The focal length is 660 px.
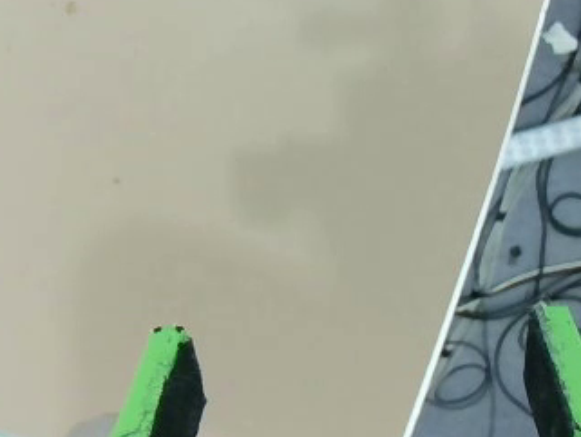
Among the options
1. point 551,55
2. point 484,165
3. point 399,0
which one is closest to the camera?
point 399,0

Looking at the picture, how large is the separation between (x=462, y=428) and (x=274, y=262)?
1.29 m

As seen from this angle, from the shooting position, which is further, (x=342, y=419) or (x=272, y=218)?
(x=342, y=419)

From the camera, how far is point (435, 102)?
0.32 meters

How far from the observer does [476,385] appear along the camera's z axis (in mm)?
1433

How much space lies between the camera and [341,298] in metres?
0.36

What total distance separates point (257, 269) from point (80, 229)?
99mm

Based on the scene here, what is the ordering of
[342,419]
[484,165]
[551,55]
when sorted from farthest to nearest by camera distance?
[551,55], [342,419], [484,165]

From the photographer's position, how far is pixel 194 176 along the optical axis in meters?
0.33

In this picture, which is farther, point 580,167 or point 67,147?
point 580,167

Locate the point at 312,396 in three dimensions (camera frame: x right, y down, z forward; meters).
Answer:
(0.012, 0.106, 0.383)

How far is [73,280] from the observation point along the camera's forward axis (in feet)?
1.16

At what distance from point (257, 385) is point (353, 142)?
0.15 meters

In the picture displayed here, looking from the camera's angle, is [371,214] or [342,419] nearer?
[371,214]

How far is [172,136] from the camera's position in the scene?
32.6cm

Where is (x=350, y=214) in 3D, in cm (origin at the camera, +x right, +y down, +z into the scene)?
(3.1, -0.2, 34.2)

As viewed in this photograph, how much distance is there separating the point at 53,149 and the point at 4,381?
158 mm

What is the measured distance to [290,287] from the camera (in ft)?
1.17

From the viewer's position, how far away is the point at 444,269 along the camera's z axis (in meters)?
0.35

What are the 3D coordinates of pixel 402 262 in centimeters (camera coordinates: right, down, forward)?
(6.1, 2.4, 35.2)

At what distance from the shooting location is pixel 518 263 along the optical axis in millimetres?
1363

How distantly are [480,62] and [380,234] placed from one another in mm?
104

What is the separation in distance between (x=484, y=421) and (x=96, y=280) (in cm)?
132.7
